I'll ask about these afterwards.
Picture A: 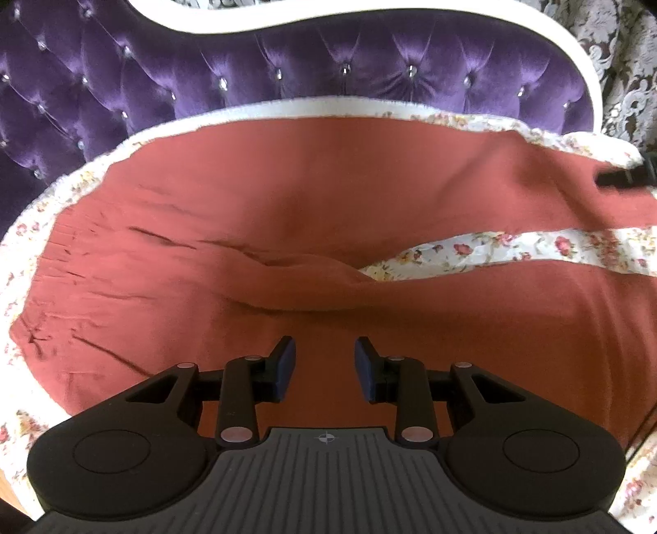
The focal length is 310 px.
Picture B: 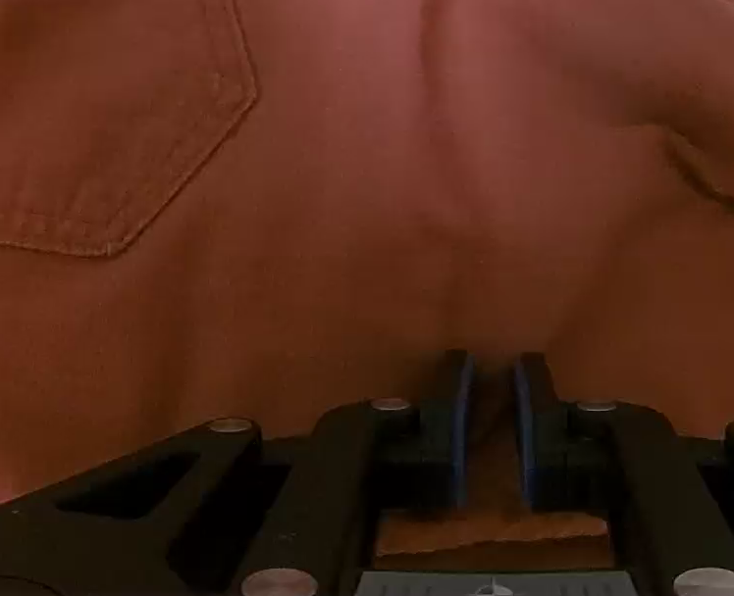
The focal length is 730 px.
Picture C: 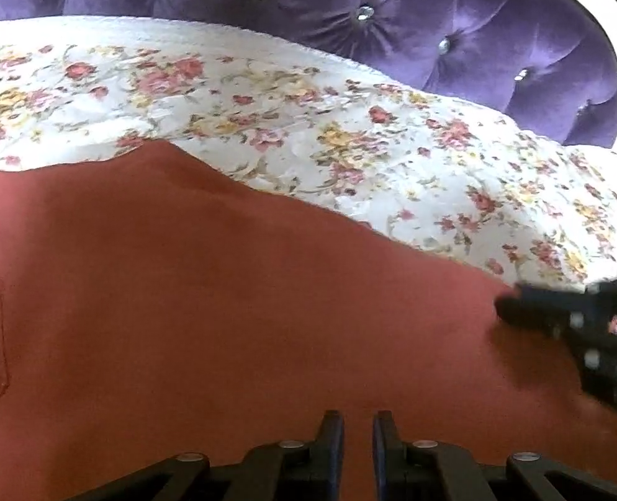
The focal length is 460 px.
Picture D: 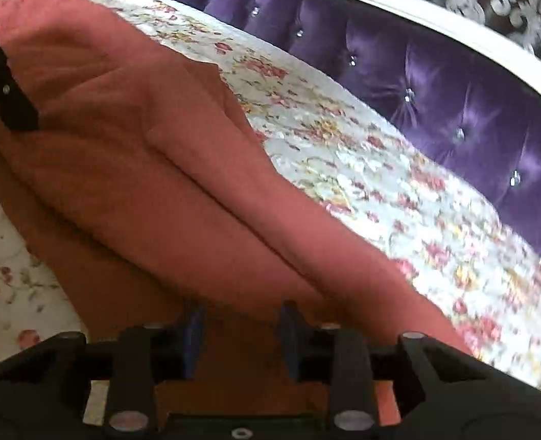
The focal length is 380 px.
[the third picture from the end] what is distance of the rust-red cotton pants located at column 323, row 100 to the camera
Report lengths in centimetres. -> 18.2 cm.
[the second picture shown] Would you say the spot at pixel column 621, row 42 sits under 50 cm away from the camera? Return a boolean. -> true
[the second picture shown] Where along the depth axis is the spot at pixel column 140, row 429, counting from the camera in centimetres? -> It's about 14.1 cm away.
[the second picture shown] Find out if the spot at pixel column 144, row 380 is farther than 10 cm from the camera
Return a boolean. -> true
